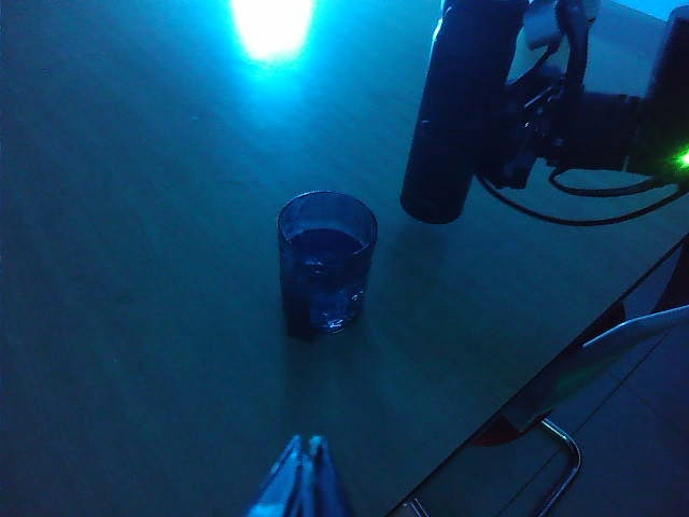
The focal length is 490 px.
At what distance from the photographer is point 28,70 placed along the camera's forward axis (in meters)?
0.692

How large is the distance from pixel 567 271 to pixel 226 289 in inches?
13.56

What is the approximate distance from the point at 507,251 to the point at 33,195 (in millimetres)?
504

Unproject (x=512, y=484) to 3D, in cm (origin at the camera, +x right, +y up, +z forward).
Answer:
(39.0, -54.9, 120.2)

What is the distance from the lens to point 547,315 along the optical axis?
466 mm

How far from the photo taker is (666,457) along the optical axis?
129.0 cm

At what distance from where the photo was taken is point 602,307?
0.479m

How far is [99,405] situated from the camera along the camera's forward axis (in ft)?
1.204

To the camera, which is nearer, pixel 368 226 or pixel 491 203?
pixel 368 226

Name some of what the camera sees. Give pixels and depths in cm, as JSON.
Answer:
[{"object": "thermos", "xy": [458, 108], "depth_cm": 39.5}]

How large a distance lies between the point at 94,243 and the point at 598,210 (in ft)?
1.819

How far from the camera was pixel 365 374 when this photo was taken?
0.404 metres

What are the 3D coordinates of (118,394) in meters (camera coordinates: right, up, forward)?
(-0.179, -0.103, 0.375)

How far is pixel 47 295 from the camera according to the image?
43.2 centimetres

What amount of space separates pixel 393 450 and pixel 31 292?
0.340 m

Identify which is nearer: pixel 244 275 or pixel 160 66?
pixel 244 275

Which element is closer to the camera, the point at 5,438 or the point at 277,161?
the point at 5,438

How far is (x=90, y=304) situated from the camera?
1.408 feet
